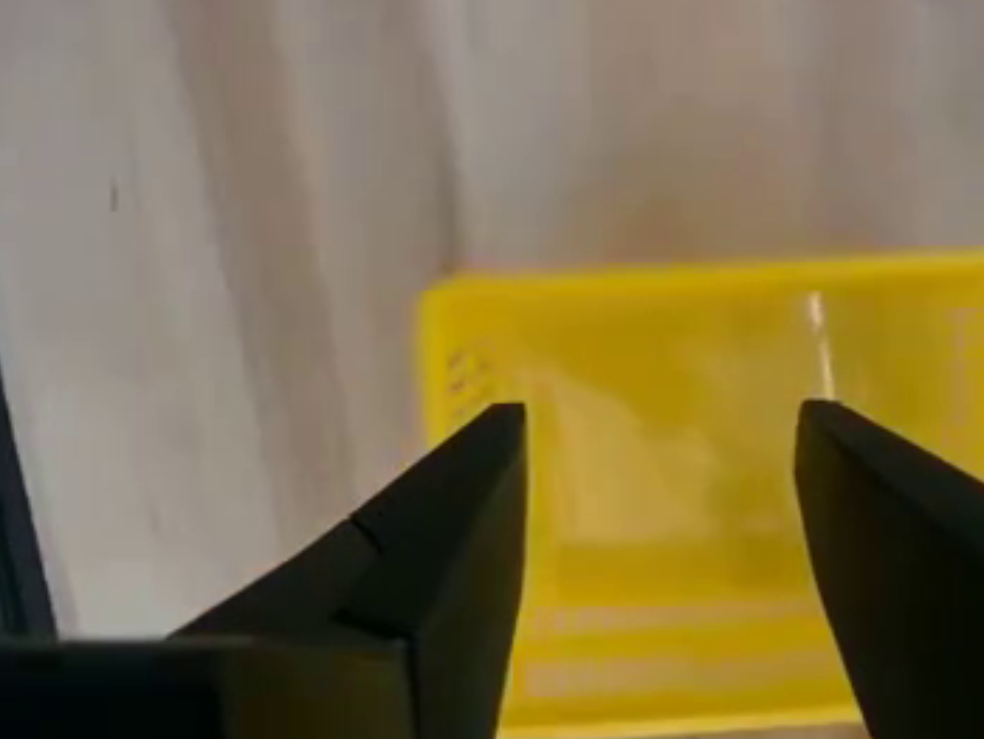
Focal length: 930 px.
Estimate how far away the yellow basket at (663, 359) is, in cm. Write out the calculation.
Real span ≈ 12.1 cm
Opposite edges: (743, 265), (767, 727)
Span in pixels = √((767 - 743)² + (727 - 265)²) = 463 px
Depth = focal length · real span / span in pixels = 930 · 12.1 / 463 = 24.3 cm
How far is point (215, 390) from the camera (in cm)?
26.8
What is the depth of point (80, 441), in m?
0.268
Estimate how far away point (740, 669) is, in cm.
24.8
